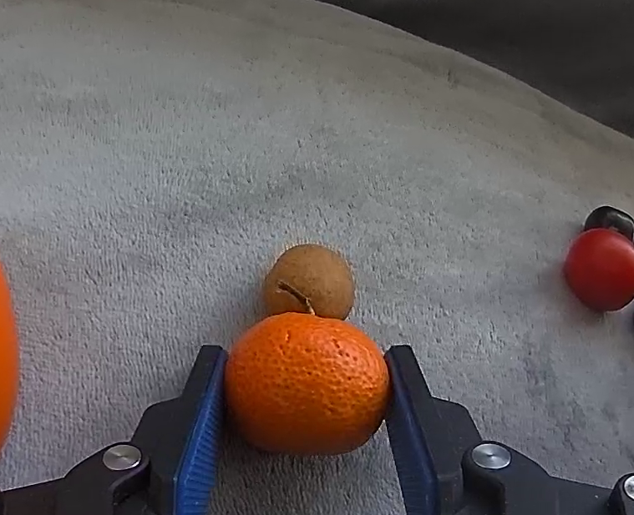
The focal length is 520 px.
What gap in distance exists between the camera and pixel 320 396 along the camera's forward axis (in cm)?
10.2

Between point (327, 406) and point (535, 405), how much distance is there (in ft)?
0.276

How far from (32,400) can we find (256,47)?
0.175 meters

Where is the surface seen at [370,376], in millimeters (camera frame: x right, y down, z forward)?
(11, 25, 107)

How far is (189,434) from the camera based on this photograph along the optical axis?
3.40 inches

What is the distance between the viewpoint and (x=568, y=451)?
0.142 metres

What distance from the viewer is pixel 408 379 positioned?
10.7 centimetres

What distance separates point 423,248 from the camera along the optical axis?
0.174 meters

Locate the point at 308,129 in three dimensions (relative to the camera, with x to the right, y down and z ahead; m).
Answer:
(-0.003, -0.049, 0.192)

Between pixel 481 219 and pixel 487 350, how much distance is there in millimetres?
57

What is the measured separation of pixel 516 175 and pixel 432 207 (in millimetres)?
57

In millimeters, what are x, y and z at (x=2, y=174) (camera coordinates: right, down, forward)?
(-101, -25, 142)

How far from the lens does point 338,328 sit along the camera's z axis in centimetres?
11.1

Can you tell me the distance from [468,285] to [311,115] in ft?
0.293

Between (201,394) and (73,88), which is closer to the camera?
(201,394)

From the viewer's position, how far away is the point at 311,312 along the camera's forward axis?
0.128 m

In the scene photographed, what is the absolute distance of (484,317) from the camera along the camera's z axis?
16.5cm

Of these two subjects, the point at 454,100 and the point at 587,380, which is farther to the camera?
the point at 454,100

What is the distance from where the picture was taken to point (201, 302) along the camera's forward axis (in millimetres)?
138

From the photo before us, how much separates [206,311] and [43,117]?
9.6cm

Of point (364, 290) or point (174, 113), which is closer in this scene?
point (364, 290)

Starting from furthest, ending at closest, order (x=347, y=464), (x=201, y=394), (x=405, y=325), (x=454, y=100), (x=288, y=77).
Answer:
(x=454, y=100) > (x=288, y=77) > (x=405, y=325) > (x=347, y=464) > (x=201, y=394)

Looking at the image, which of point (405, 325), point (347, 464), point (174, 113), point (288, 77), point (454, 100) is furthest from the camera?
point (454, 100)
